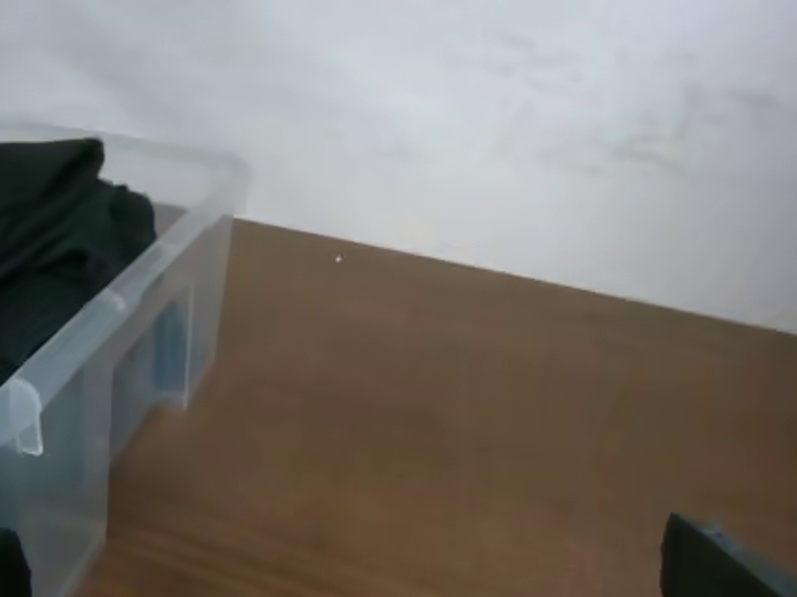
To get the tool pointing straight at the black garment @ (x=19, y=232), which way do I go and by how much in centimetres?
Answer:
left: 11.6 / up: 1.0
